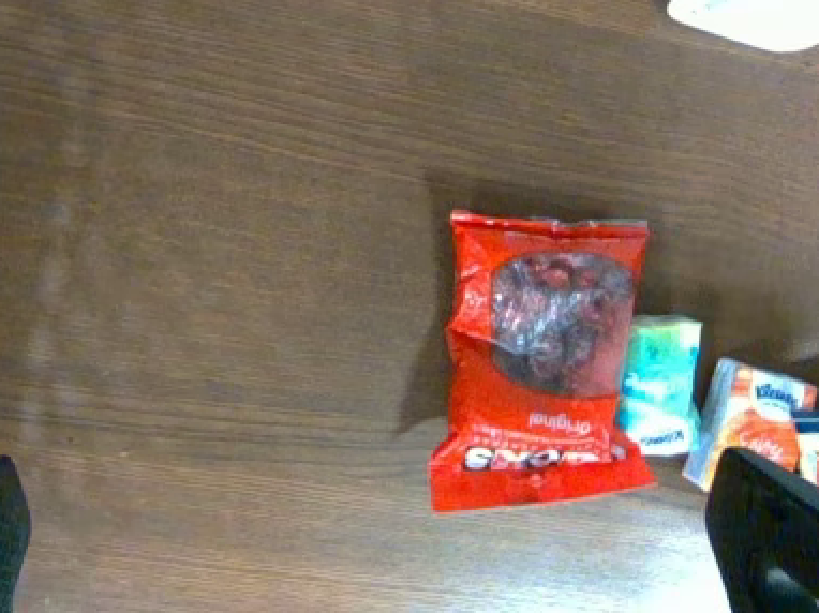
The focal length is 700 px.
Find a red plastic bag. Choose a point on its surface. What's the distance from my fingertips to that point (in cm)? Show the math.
Where the fingertips would meet: at (368, 492), depth ≈ 9.5 cm
Red plastic bag: at (534, 446), depth ≈ 36.6 cm
Forward = object depth − fingertip depth = 36.6 − 9.5 = 27.1 cm
Right of the fingertips ≈ 8.5 cm
Down from the fingertips ≈ 7.2 cm
Total distance = √(forward² + right² + down²) = √(27.1² + 8.5² + 7.2²) = 29.3 cm
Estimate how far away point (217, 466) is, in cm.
38.7
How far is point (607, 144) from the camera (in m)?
0.401
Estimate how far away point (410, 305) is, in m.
0.394
